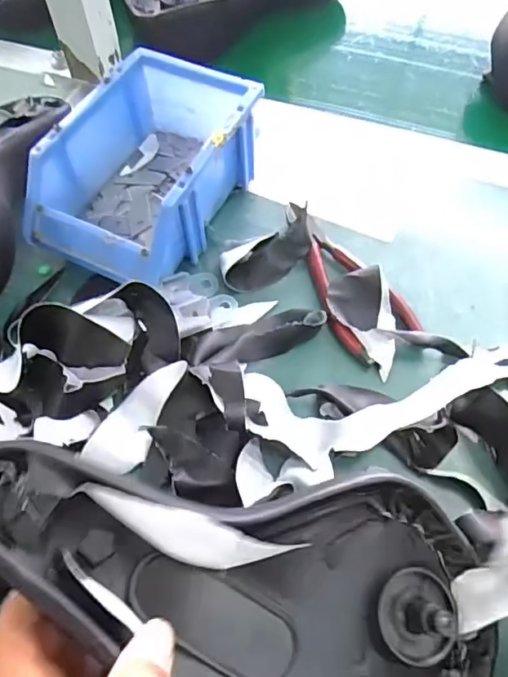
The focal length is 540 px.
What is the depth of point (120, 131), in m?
0.381
